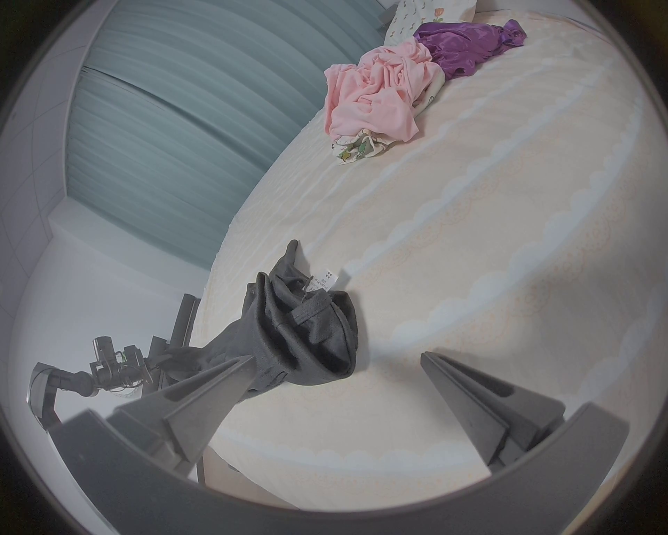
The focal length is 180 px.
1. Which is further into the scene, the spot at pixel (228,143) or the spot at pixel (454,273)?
In this photo, of the spot at pixel (228,143) and the spot at pixel (454,273), the more distant one is the spot at pixel (228,143).
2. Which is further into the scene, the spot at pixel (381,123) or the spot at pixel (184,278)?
In this photo, of the spot at pixel (381,123) and the spot at pixel (184,278), the more distant one is the spot at pixel (184,278).
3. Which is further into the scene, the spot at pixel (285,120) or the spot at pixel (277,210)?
In this photo, of the spot at pixel (285,120) and the spot at pixel (277,210), the more distant one is the spot at pixel (285,120).
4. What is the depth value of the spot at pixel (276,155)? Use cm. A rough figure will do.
The spot at pixel (276,155) lies at roughly 133 centimetres from the camera.
